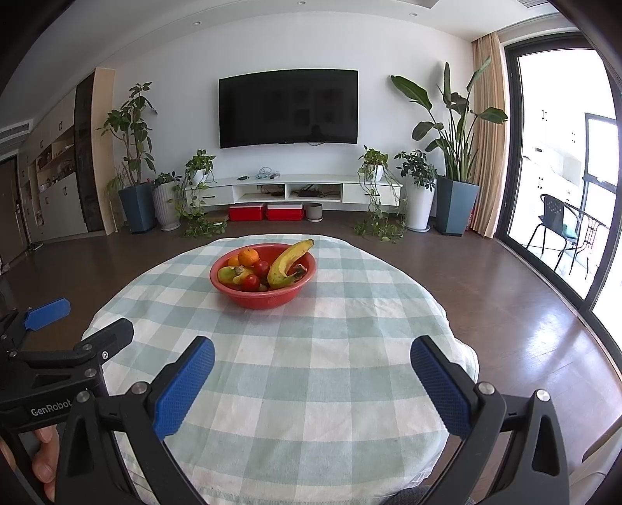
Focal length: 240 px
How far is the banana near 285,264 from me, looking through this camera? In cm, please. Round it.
42 cm
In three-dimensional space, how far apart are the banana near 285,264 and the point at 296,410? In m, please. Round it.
0.25 m
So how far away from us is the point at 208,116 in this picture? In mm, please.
1909 mm
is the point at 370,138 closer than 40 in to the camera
No
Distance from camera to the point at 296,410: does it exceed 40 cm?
No
